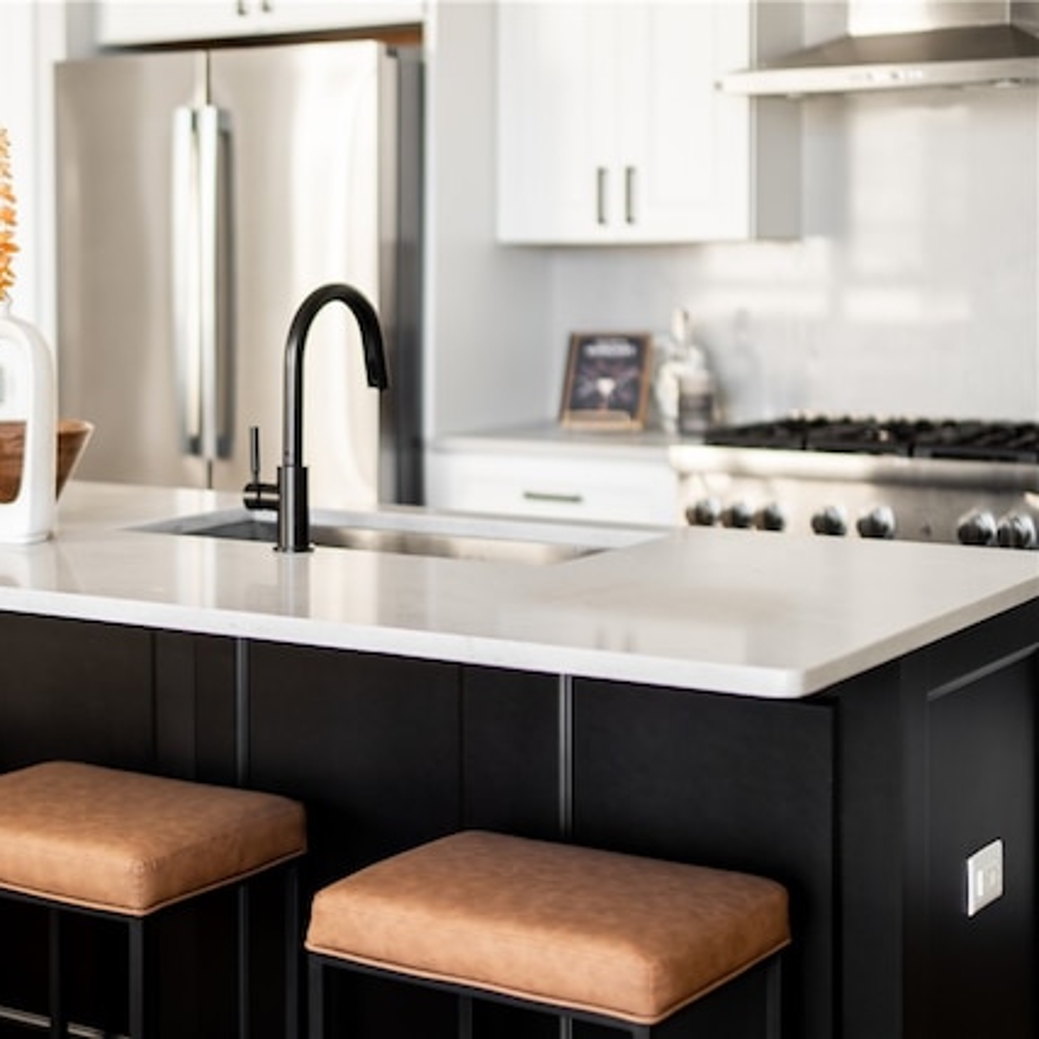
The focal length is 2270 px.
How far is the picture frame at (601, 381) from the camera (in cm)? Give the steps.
Opposite edges: (606, 331), (606, 431)
Actual span ≈ 24.9 cm
Apparent span = 431 − 331 = 100 px
Distance = focal length × actual span ÷ apparent span = 2270 × 24.9 ÷ 100 = 565.2 cm
